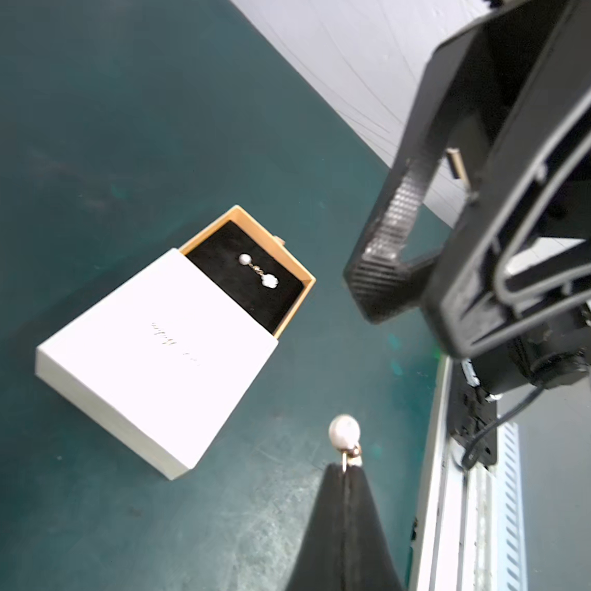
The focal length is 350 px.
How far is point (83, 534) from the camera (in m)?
0.166
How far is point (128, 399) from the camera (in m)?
0.171
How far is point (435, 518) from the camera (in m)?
0.297
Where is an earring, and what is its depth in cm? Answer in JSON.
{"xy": [271, 282], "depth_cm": 27.8}
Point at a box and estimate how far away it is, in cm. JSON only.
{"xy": [156, 361], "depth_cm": 18.6}
